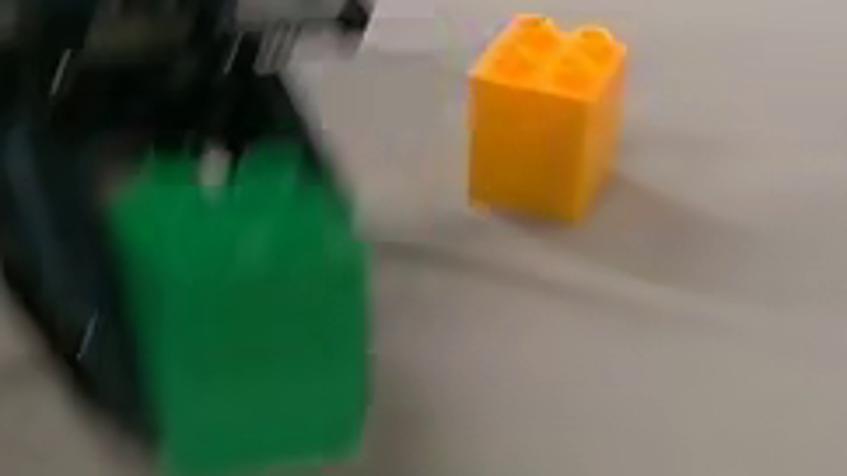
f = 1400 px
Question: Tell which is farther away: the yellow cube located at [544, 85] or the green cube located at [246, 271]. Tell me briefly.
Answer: The more distant is the yellow cube.

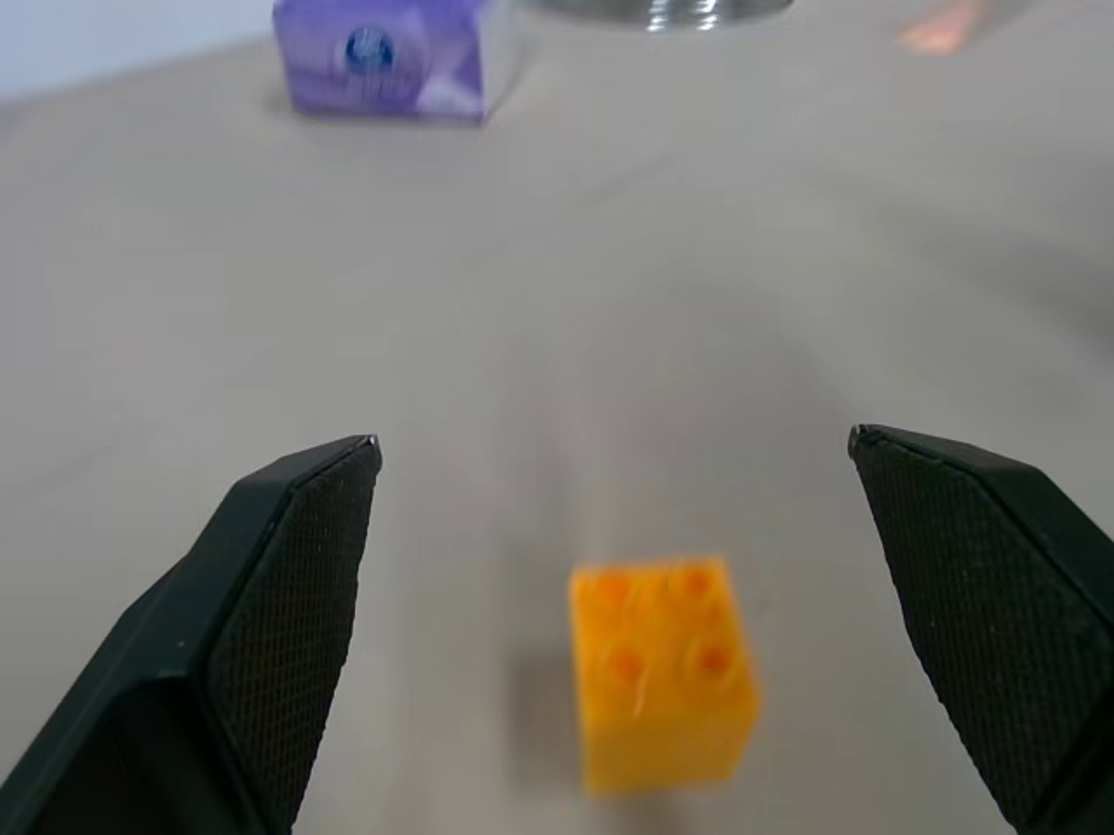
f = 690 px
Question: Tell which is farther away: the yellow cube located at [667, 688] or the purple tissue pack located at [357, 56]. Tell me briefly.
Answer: The more distant is the purple tissue pack.

